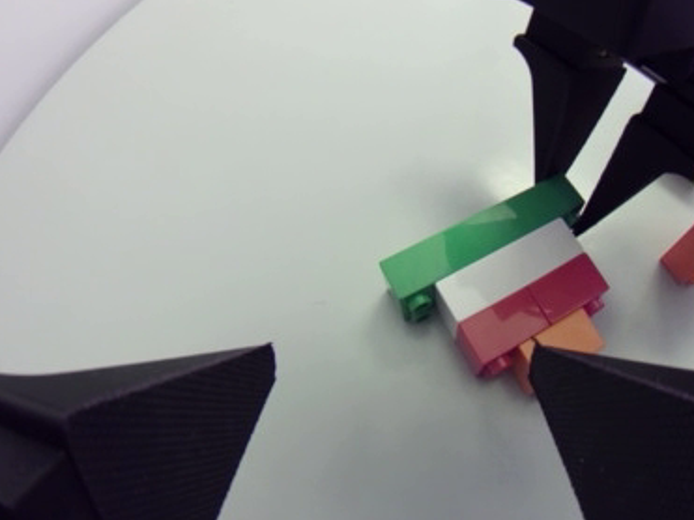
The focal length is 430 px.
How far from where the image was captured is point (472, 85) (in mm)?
246

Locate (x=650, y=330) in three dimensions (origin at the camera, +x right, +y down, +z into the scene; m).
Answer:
(0.145, 0.036, 0.166)

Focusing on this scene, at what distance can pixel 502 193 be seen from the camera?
0.211m

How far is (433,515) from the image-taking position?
0.155 metres

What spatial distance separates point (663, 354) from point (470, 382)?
0.098 metres

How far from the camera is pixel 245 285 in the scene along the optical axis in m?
0.216

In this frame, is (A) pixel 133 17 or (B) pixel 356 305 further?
(A) pixel 133 17

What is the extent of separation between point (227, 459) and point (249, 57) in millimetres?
296

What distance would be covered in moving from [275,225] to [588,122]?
0.164 meters

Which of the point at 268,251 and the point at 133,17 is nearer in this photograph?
the point at 268,251

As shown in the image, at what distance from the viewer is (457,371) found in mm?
179

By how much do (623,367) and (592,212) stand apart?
0.352 ft

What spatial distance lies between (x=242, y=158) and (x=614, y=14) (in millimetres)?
224

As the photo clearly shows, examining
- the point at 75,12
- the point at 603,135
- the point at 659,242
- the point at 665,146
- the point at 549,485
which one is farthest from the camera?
the point at 75,12

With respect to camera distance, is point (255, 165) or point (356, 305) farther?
point (255, 165)

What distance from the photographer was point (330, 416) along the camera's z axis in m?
0.181

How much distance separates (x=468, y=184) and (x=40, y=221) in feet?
1.039

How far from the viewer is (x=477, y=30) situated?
270 mm

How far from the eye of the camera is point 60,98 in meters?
0.347

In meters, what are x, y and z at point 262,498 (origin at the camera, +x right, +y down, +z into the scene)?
(-0.041, 0.108, 0.170)

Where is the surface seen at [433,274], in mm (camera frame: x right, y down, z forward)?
(34, 6, 168)

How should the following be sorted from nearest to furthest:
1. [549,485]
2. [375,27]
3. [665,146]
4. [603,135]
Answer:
[665,146] → [549,485] → [603,135] → [375,27]

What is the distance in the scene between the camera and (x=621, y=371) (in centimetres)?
6.4
